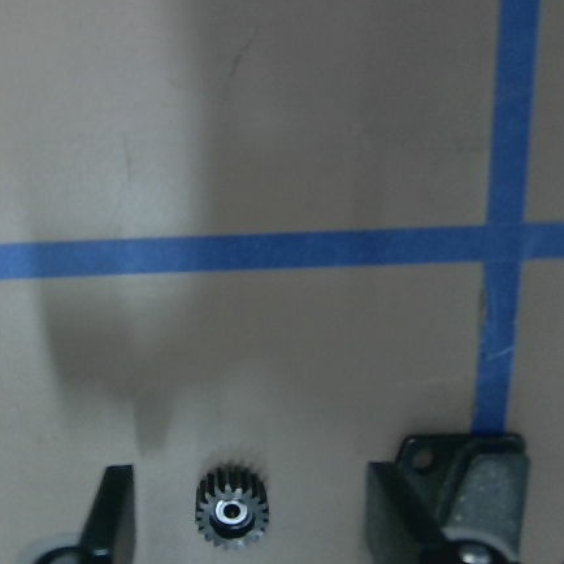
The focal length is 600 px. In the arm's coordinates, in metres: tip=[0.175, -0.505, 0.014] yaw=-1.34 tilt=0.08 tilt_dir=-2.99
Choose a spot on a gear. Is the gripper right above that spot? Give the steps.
Gear: pixel (231, 499)
Where the gripper would land: (245, 459)
Gap right in the image ≈ -0.003 m
Gap up in the image ≈ -0.010 m
Image right, in the arm's axes = (cos(yaw), sin(yaw)) = (cos(-1.34), sin(-1.34)) = (0.229, -0.973)
Image up, in the arm's axes = (-sin(yaw), cos(yaw)) = (0.973, 0.229)
Move = gap right * image right + gap up * image up = -0.003 * (0.229, -0.973) + (-0.010) * (0.973, 0.229) = (-0.010, 0.001) m
Goal = tip + move = (0.175, -0.505) + (-0.010, 0.001) = (0.165, -0.504) m
Length of the move = sqrt((-0.010)^2 + 0.001^2) = 0.010 m
Lined up (within 0.02 m)? 0.010 < 0.02, so yes
